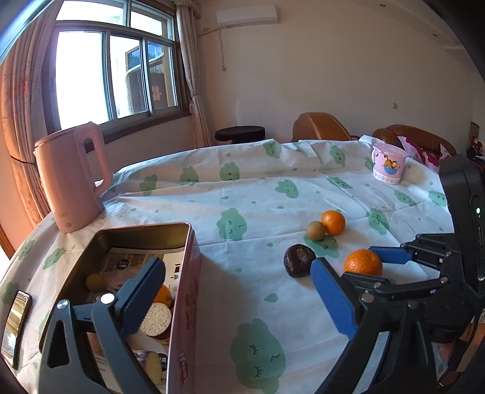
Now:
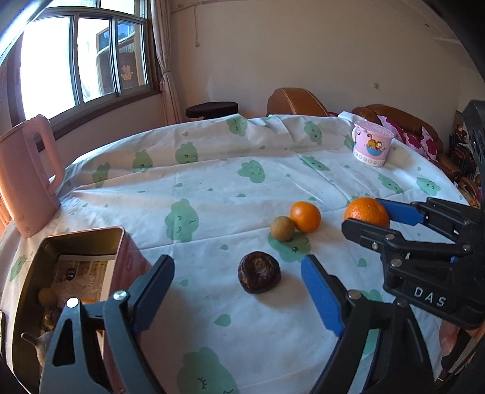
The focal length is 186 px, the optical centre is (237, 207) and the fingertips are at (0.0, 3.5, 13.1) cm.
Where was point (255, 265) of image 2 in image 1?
[297, 253]
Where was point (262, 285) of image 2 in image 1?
[303, 269]
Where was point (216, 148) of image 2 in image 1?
[256, 168]
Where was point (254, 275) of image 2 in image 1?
[297, 261]
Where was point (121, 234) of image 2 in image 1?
[188, 228]
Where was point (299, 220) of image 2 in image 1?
[328, 224]
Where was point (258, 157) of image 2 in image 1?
[291, 177]
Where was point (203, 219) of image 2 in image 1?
[251, 224]
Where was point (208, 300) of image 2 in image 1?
[258, 283]
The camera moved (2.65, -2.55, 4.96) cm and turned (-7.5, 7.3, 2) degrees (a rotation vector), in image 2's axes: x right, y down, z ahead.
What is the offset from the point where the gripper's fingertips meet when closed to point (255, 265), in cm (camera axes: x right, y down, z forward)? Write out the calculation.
Same point in image 1: (297, 253)
Lens distortion: small
Corrected for the turn = (297, 253) rotated by (7.5, -7.3, -2) degrees = (272, 225)
Shift in y = 225 − 265 = -40 px
Pixels from centre = 225 − 207 = 18 px
Depth = (focal length × move down − pixels from centre × move ahead) ÷ shift = (186 × (-2.55) − 18 × 4.96) ÷ (-40) = (-474.3 − 89.28) ÷ (-40) = -563.58 ÷ (-40) = 14.1 cm
Right of the camera ≈ 1.4 cm
Down from the camera ≈ 4.6 cm
Offset = (right, down, depth) − fingertips = (1.4, 4.6, 14.1) − (0.0, 3.5, 13.1) = (1.4, 1.1, 1.0) cm
Is that point where the fingertips would close? maybe
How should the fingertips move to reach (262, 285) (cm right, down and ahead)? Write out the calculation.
Same point in image 1: (303, 269)
Lens distortion: small
Corrected for the turn = (303, 269) rotated by (7.5, -7.3, -2) degrees = (277, 239)
Shift in y = 239 − 285 = -46 px
Pixels from centre = 239 − 207 = 32 px
Depth = (focal length × move down − pixels from centre × move ahead) ÷ shift = (186 × (-2.55) − 32 × 4.96) ÷ (-46) = (-474.3 − 158.72) ÷ (-46) = -633.02 ÷ (-46) = 13.8 cm
Right of the camera ≈ 2.0 cm
Down from the camera ≈ 6.2 cm
Offset = (right, down, depth) − fingertips = (2.0, 6.2, 13.8) − (0.0, 3.5, 13.1) = (2.0, 2.7, 0.7) cm
Is that point where the fingertips would close? no
